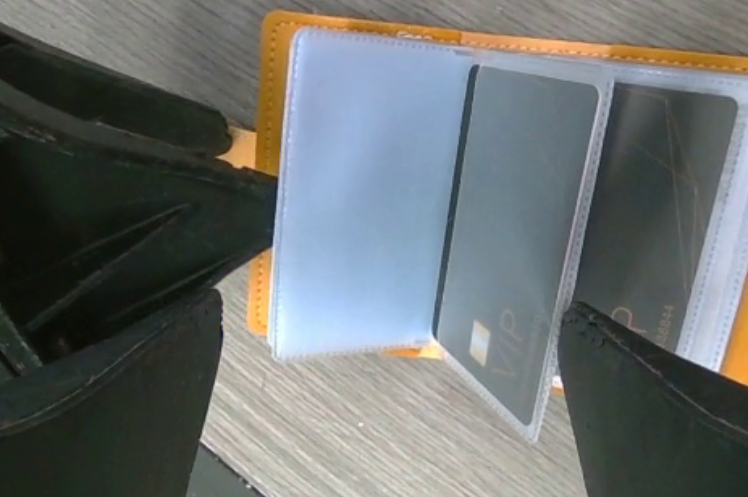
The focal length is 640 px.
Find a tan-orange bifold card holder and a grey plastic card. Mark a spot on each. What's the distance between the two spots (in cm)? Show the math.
Tan-orange bifold card holder: at (698, 186), depth ≈ 16.2 cm
Grey plastic card: at (527, 163), depth ≈ 15.9 cm
Offset across the image ≈ 4.5 cm
Depth offset = 16.2 - 15.9 = 0.3 cm
Straight-line distance = √(offset across the image² + depth offset²) = √(4.5² + 0.3²) = 4.5 cm
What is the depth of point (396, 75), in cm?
17.7
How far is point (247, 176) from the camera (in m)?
0.164
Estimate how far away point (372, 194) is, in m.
0.183
